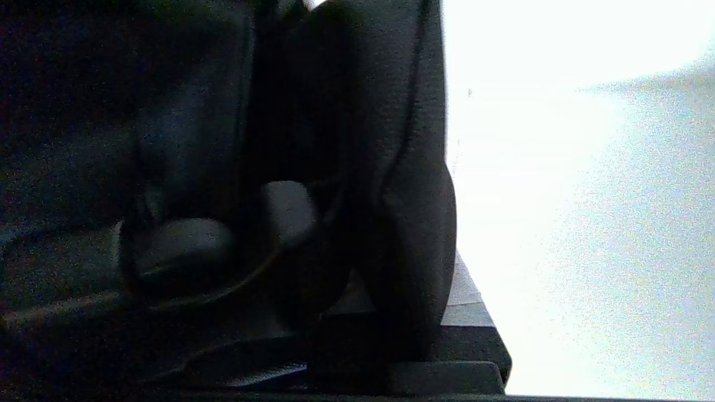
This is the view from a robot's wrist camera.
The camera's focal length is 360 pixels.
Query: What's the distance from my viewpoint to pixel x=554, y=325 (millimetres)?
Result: 498 millimetres
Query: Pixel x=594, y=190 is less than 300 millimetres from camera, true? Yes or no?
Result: no
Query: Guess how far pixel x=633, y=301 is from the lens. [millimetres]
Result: 469 millimetres
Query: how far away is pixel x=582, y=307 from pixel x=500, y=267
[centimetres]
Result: 11.8 centimetres
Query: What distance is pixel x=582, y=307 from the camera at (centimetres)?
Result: 49.1 centimetres
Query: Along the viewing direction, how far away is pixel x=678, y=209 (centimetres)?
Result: 49.4 centimetres
